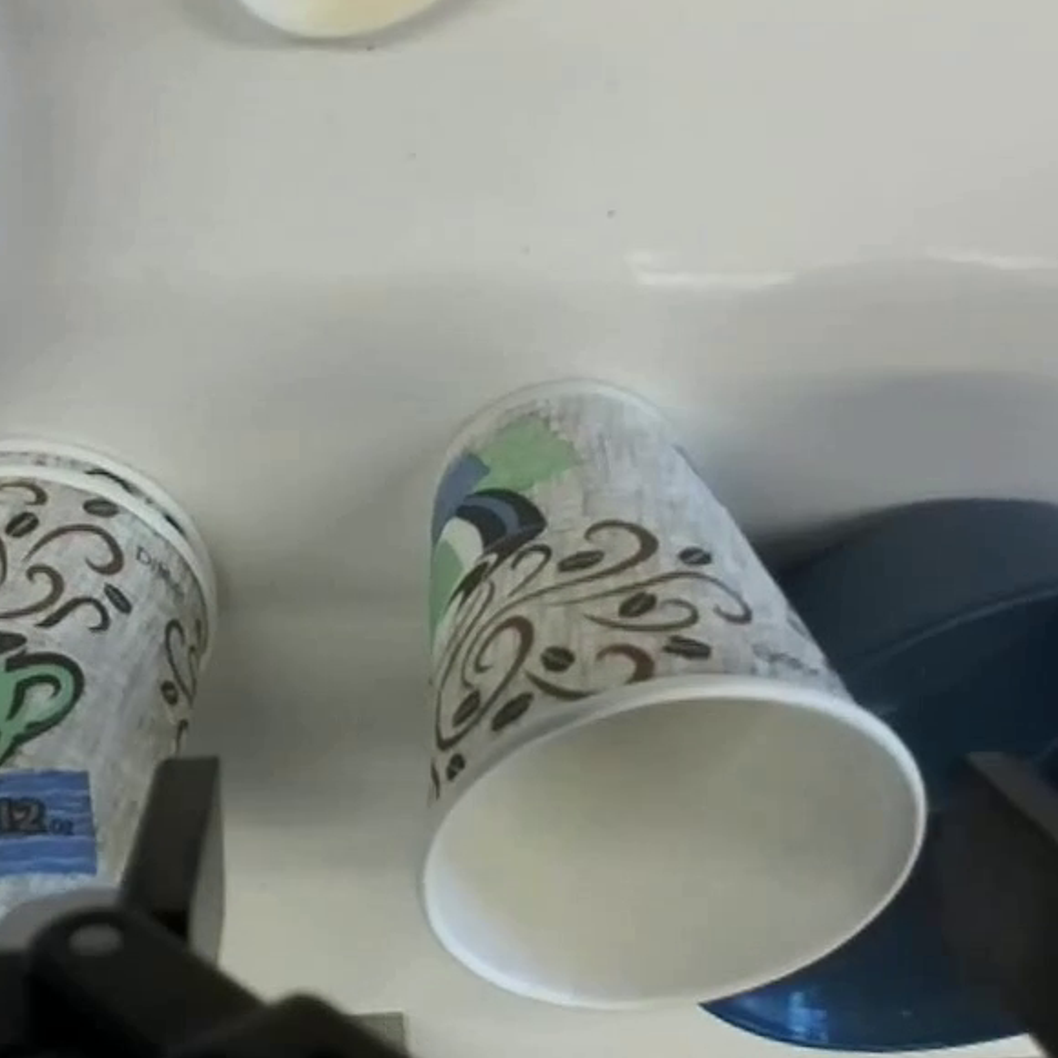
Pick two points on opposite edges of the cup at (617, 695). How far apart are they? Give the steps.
Physical size ≈ 7.4 cm
Edges: (432, 691), (853, 701)
Apparent size = √((853 − 432)² + (701 − 691)²) = 421 px
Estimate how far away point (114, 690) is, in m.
0.274
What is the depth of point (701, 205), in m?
0.280
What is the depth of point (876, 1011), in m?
0.376
